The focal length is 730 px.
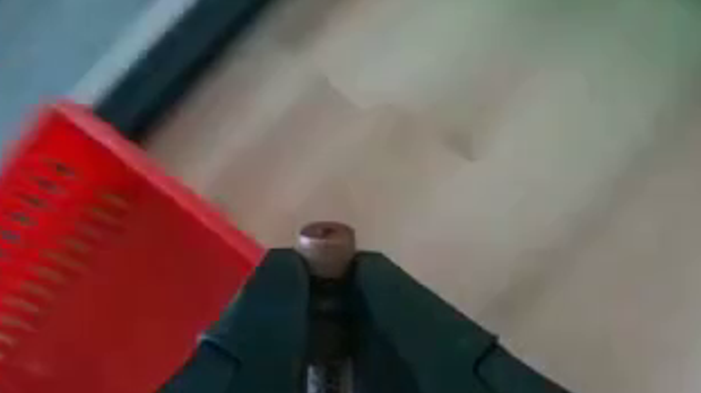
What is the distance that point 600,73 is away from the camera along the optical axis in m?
0.244

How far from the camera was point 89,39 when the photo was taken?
4.323 feet

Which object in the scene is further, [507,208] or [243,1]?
[243,1]

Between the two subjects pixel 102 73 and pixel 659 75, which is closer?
pixel 659 75

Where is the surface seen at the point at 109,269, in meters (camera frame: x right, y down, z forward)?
(-0.087, 0.027, 0.257)

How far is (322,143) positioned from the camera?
0.847 feet

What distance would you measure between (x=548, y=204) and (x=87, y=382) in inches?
6.50

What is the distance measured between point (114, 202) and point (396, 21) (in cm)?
12.0

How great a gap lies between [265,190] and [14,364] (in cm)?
10.9

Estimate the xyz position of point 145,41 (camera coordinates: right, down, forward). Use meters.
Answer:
(-0.078, -0.059, 0.268)

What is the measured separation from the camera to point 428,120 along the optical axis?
0.827ft

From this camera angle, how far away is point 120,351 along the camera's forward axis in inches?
9.82

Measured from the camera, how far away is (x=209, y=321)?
0.247 meters

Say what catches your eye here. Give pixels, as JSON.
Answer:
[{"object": "brown crayon", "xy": [322, 387]}]

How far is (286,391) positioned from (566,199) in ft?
0.607

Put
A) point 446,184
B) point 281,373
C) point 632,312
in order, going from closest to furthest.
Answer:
point 281,373, point 632,312, point 446,184

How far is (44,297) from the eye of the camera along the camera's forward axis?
0.254 metres

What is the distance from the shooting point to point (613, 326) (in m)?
0.224
